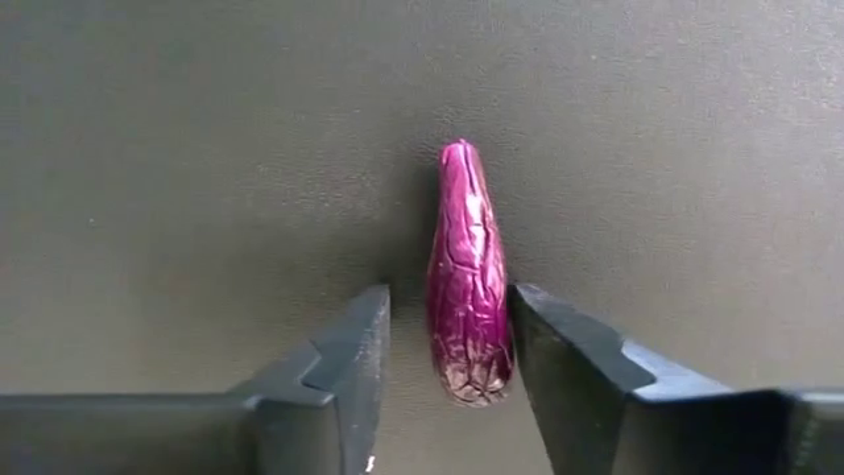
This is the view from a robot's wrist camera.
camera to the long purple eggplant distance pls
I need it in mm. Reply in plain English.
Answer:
The camera sees the long purple eggplant at a depth of 89 millimeters.
